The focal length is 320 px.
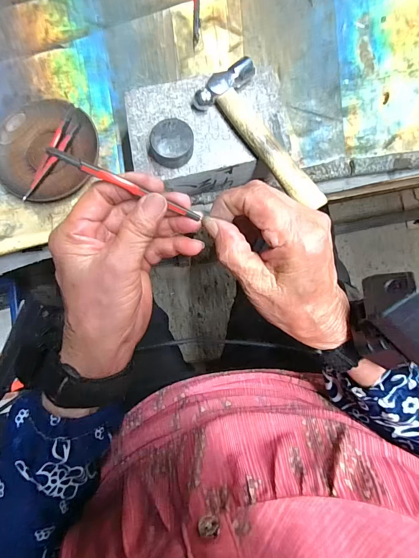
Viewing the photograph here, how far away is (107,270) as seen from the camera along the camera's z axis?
7.12 inches

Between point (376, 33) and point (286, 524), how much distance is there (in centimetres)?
48.3

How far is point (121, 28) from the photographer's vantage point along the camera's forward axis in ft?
1.132

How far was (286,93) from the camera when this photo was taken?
14.04 inches

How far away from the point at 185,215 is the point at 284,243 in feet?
0.223

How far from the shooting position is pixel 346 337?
0.716ft

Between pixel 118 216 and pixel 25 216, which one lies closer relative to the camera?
pixel 118 216

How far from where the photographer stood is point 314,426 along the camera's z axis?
0.796ft

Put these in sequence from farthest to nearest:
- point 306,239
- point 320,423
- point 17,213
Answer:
point 17,213, point 320,423, point 306,239

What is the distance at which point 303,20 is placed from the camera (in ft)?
1.192

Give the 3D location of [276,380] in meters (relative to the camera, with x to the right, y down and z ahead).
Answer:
(0.061, 0.094, 0.317)

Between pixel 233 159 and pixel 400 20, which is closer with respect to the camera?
pixel 233 159

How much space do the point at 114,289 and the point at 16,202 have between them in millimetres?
232

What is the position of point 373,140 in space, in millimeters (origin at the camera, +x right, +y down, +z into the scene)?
(181, -157, 359)

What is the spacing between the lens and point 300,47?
1.188 ft

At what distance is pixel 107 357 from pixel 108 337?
1.4cm

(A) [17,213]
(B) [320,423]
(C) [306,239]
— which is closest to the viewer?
(C) [306,239]

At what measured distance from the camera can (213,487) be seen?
20.6cm

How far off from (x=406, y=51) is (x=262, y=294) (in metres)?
0.374

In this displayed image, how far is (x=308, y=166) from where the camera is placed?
1.147 feet

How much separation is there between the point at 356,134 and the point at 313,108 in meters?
0.056

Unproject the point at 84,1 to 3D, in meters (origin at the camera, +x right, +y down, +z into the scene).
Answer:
(-0.151, -0.337, 0.342)

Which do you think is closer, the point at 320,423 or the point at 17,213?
the point at 320,423
